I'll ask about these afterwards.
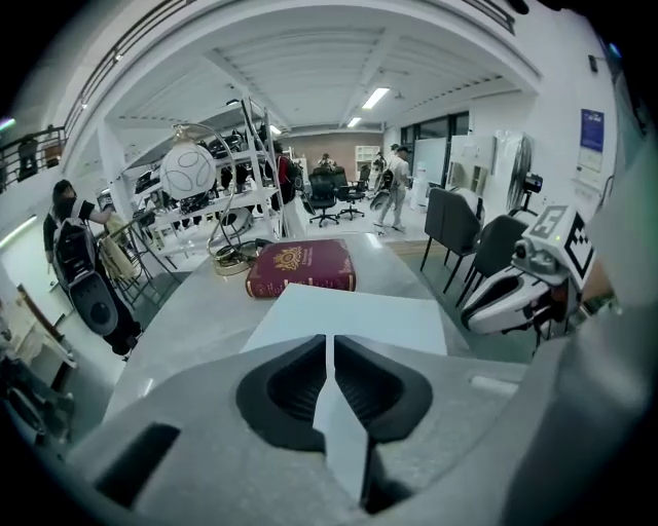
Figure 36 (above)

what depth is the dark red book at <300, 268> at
0.32 meters
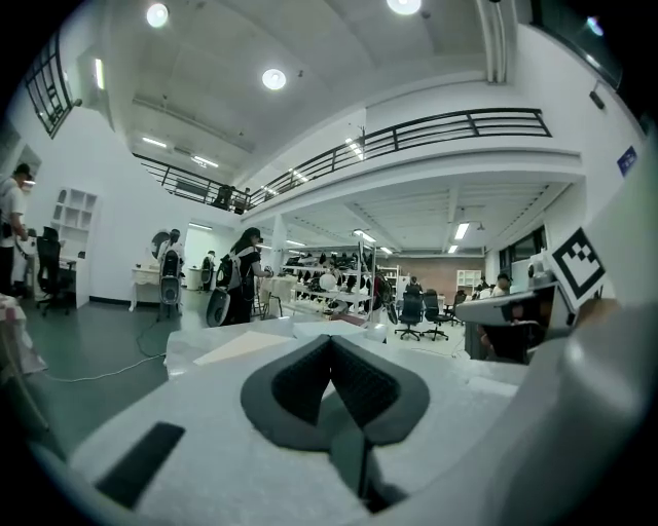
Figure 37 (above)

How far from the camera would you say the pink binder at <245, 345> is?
0.45 meters
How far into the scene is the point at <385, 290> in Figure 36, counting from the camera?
0.32 meters
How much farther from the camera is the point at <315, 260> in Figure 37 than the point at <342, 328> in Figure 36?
3.13 meters
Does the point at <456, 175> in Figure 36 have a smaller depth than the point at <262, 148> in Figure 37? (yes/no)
yes
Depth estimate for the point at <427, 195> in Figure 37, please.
2.50 meters
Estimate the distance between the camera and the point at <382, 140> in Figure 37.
2.33 meters
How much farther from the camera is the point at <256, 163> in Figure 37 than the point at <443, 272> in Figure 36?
3.94 meters
